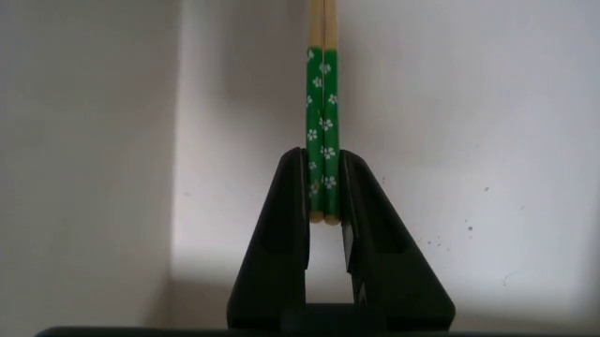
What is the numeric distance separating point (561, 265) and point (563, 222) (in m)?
0.032

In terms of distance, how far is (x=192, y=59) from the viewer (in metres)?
0.203

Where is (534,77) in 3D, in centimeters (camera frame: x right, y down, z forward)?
(15.3, -5.8, 19.6)

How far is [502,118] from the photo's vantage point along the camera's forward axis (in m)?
0.201

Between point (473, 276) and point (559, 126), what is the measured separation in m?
0.117

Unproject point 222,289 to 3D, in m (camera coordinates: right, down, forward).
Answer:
(-0.060, 0.098, 0.241)

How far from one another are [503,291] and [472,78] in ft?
0.512

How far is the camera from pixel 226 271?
9.35 inches

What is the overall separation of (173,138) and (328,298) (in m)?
0.158

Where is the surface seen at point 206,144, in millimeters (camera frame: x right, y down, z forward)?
(-65, -15, 217)

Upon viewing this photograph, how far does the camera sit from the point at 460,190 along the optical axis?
21.2cm

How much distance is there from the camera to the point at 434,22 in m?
0.196

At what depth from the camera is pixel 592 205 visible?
0.675 ft

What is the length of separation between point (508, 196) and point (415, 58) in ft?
0.376

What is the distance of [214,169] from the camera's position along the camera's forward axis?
0.726 feet

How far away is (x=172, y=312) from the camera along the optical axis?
0.795 feet

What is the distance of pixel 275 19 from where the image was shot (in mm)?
200

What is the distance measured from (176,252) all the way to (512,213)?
24.6 cm
